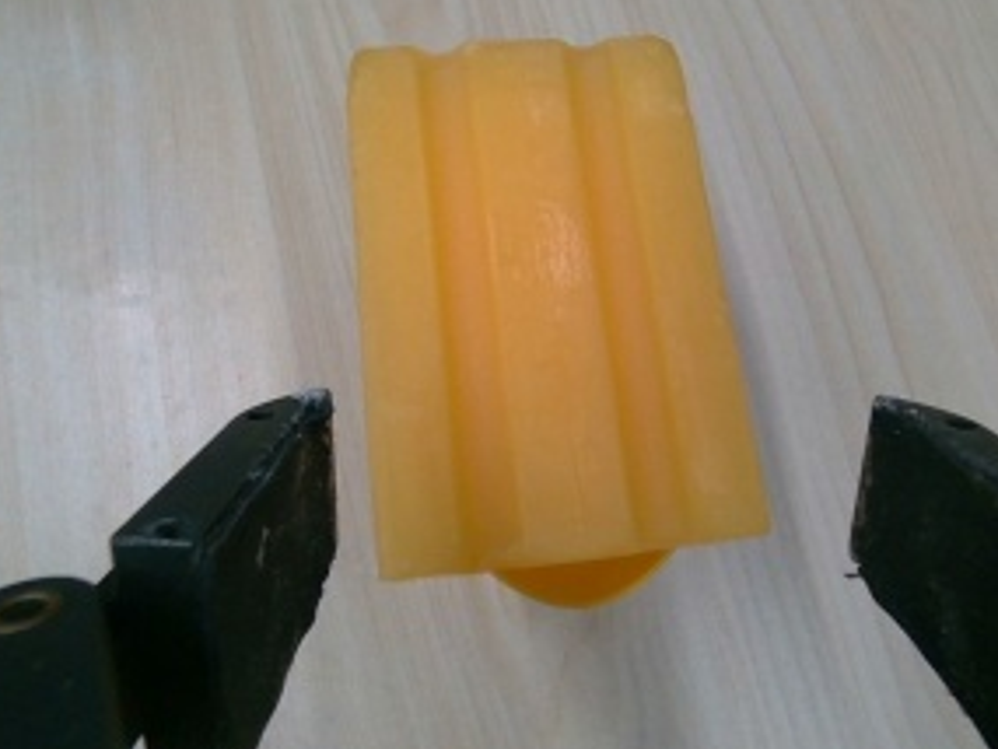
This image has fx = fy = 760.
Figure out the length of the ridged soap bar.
About 119 mm.
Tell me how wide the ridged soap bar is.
About 70 mm.
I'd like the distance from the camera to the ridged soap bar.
About 138 mm.
